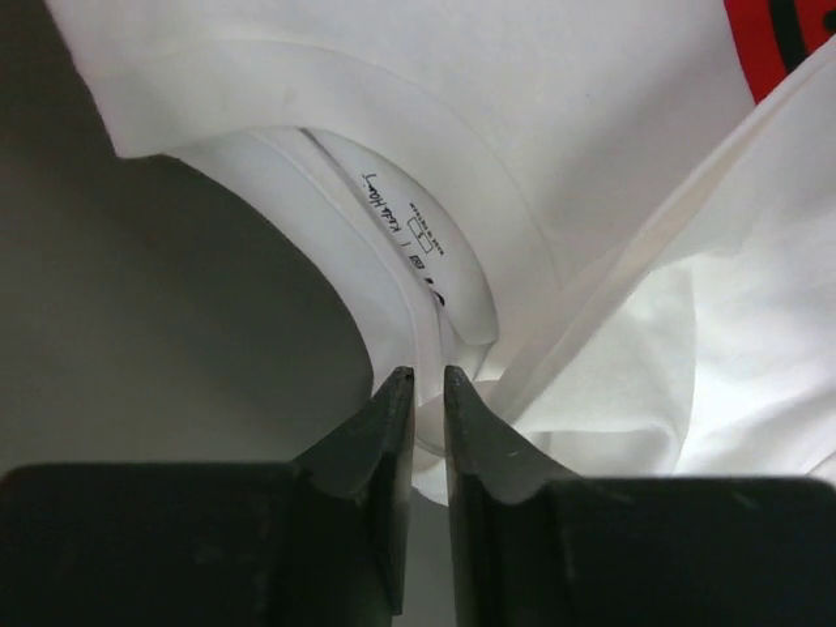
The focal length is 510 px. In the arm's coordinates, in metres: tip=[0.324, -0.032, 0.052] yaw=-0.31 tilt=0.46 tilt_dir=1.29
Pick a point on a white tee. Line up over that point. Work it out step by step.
White tee: pixel (619, 225)
Spot straight below the gripper: (430, 336)
Gap right in the picture ≈ 0.062 m
Gap up in the picture ≈ 0.037 m
Picture right, in the arm's axes = (cos(yaw), sin(yaw)) = (cos(-0.31), sin(-0.31)) = (0.952, -0.305)
Picture up, in the arm's axes = (-sin(yaw), cos(yaw)) = (0.305, 0.952)
Move = gap right · picture right + gap up · picture up = 0.062 · (0.952, -0.305) + 0.037 · (0.305, 0.952) = (0.070, 0.016) m
Goal = tip + move = (0.324, -0.032) + (0.070, 0.016) = (0.394, -0.016) m
Length of the move = √(0.070² + 0.016²) = 0.072 m
Lined up before moving (within 0.02 m)? 0.072 ≥ 0.02, so no
